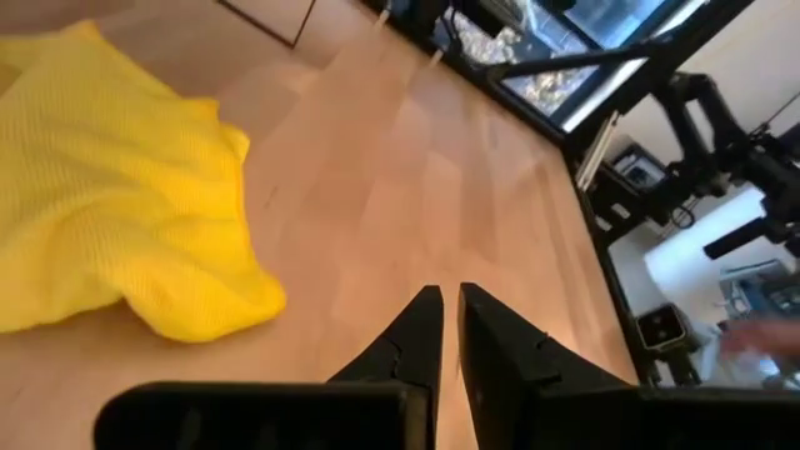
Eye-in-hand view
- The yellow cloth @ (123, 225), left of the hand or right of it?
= left
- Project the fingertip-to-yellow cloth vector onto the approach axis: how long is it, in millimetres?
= 69
